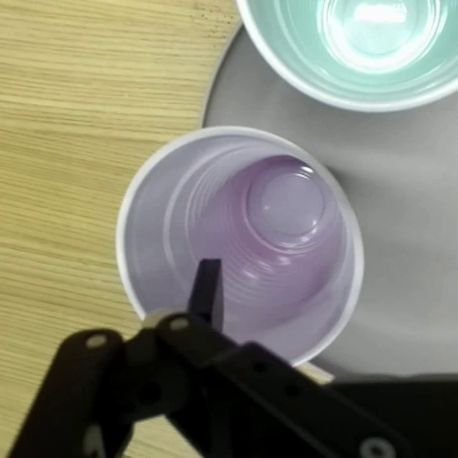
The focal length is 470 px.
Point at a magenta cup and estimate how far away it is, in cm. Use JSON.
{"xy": [235, 199], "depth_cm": 27.2}
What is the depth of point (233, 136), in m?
0.169
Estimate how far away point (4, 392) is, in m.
0.365
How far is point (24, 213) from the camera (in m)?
0.331
